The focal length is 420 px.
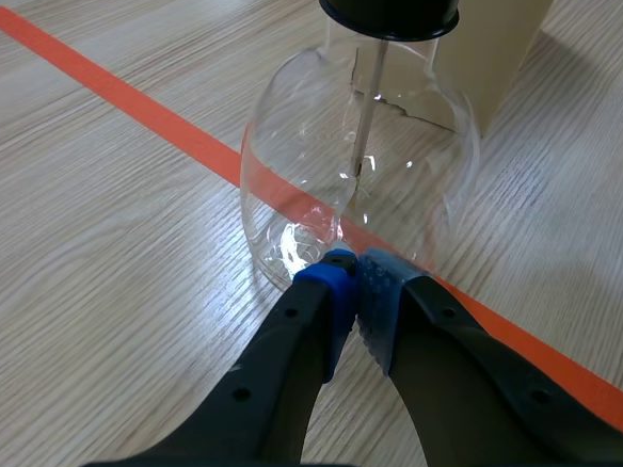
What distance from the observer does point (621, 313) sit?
0.193 metres

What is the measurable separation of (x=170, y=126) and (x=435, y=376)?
22.7 cm

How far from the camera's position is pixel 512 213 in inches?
9.04

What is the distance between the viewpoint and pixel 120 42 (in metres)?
0.315

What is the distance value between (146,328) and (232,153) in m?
0.113

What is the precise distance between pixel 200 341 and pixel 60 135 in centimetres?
16.2

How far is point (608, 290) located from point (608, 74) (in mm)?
210

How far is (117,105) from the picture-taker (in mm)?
271

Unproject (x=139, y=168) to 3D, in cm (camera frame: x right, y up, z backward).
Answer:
(-9.6, 3.6, -23.8)

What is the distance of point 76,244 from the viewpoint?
20.5 centimetres

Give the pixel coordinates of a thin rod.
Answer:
(367, 103)

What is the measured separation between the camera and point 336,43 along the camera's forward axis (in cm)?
12.0

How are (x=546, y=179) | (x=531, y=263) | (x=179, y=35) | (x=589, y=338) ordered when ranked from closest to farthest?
(x=589, y=338) → (x=531, y=263) → (x=546, y=179) → (x=179, y=35)

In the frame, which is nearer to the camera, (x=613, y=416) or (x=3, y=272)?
(x=613, y=416)

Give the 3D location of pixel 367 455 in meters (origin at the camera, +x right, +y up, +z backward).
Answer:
(0.021, -0.084, -0.153)

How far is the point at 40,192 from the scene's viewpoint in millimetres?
224

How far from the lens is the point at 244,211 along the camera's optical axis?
0.213 meters

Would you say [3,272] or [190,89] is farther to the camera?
[190,89]
